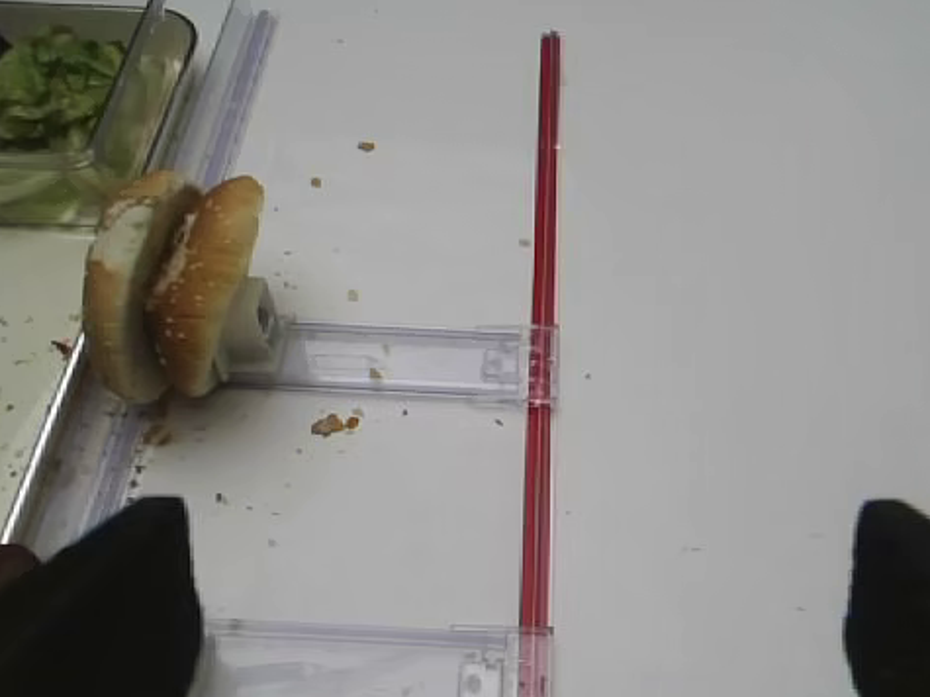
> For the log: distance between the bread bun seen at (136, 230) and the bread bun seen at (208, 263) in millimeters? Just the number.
28
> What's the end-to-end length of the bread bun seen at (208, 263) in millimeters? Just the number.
77
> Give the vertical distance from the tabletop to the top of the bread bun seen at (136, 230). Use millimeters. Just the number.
86
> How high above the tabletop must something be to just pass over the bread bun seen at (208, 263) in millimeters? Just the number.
84
